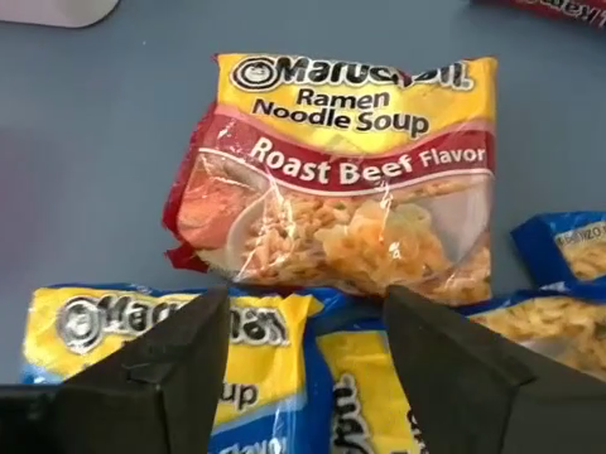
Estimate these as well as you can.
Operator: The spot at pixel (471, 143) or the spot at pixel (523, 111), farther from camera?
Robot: the spot at pixel (523, 111)
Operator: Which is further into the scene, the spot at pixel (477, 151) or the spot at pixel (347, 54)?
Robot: the spot at pixel (347, 54)
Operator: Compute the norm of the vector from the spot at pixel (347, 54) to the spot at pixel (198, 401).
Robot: 18.6 cm
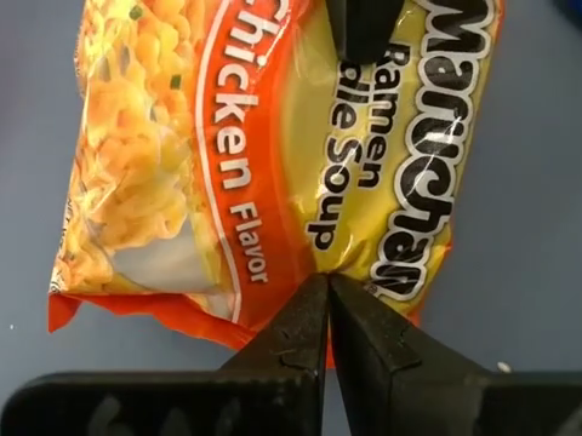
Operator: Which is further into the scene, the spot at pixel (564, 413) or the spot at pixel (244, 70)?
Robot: the spot at pixel (244, 70)
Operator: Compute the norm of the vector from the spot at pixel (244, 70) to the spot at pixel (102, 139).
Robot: 4.0 cm
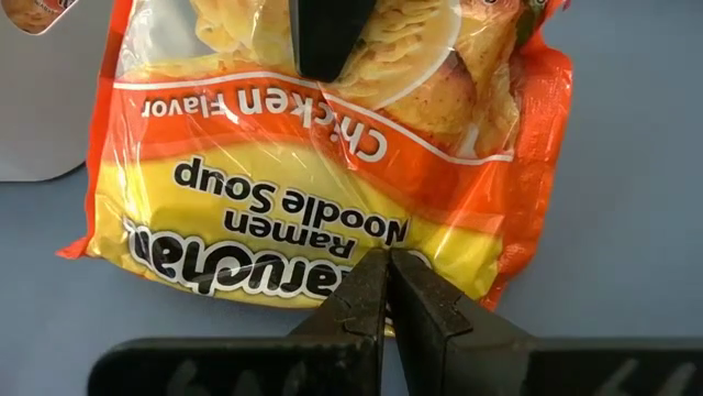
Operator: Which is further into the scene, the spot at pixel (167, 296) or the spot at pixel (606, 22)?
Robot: the spot at pixel (606, 22)
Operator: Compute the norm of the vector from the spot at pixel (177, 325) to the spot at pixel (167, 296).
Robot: 1.3 cm
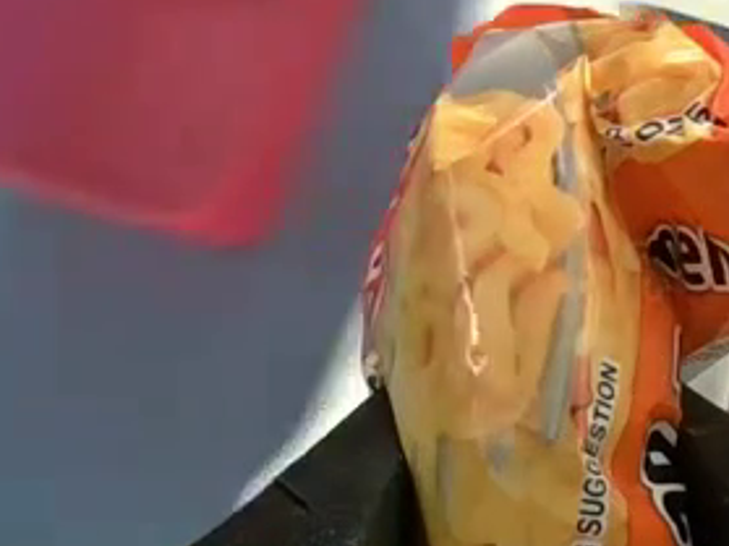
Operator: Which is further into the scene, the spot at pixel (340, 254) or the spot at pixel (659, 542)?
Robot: the spot at pixel (340, 254)
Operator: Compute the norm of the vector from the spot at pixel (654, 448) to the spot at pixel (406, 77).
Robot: 26.7 cm
